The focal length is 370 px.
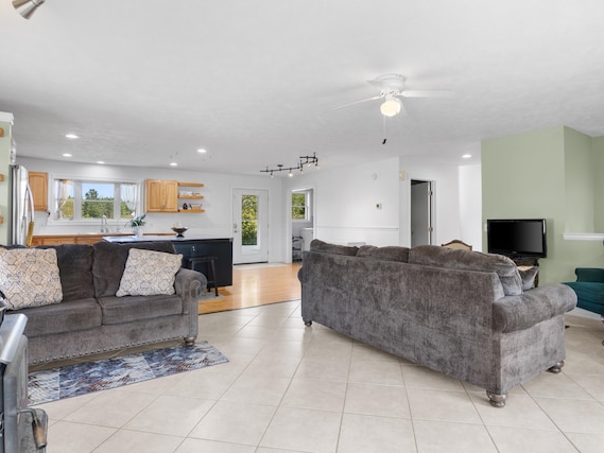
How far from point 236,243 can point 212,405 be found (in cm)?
723

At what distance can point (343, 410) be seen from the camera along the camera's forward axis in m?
2.25

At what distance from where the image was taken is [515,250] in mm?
4993

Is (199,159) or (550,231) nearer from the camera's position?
(550,231)

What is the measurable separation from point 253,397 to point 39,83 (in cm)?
322

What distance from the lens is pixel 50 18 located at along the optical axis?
88.2 inches

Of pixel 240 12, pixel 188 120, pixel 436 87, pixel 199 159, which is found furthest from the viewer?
pixel 199 159

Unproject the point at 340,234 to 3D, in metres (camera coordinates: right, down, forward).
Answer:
(0.86, 0.19, 8.22)

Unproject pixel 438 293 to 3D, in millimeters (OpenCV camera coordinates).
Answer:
(966, 471, 2558)

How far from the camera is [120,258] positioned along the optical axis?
11.7ft

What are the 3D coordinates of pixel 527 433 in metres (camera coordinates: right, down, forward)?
(1.24, 1.14, 1.99)

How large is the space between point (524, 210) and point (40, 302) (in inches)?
220

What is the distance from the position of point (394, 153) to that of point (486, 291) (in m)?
4.49

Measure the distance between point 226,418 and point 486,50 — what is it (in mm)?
2986

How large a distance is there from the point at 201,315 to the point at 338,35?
346 cm

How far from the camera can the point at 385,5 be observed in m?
2.05

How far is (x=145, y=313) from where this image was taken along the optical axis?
320cm

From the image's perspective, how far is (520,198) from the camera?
501cm

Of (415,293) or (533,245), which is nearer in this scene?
(415,293)

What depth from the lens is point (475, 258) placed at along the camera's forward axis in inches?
96.1

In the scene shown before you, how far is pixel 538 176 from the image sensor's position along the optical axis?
190 inches

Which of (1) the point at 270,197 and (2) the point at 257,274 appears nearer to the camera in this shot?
(2) the point at 257,274

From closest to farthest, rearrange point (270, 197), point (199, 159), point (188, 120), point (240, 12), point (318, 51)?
point (240, 12)
point (318, 51)
point (188, 120)
point (199, 159)
point (270, 197)
